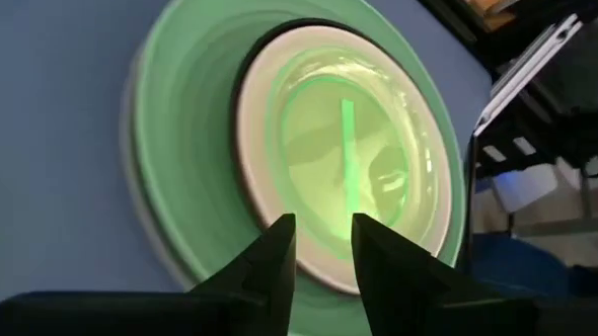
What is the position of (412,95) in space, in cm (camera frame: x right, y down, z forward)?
(9.5, -6.1, 27.8)

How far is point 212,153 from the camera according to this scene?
0.180 meters

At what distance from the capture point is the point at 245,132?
0.176 meters

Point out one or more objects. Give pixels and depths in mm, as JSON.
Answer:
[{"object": "white plate", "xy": [268, 186], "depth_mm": 175}]

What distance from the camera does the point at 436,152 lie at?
0.901ft

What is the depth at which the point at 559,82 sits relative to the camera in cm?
49.7

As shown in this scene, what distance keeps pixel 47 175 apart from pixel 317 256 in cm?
14.0

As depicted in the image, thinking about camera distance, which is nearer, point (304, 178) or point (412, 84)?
point (304, 178)

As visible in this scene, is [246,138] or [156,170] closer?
[156,170]

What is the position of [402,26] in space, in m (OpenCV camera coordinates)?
(0.112, -0.152, 0.355)

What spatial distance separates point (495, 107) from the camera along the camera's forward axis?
400 millimetres

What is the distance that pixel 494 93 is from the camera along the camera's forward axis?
40.1cm

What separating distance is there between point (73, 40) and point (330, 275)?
0.619 feet

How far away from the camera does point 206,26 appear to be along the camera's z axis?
7.41 inches

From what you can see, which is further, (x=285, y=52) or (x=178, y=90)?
(x=285, y=52)

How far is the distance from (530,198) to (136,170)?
701 millimetres

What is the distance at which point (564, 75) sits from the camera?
1.605 feet

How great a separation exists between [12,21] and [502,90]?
451 mm
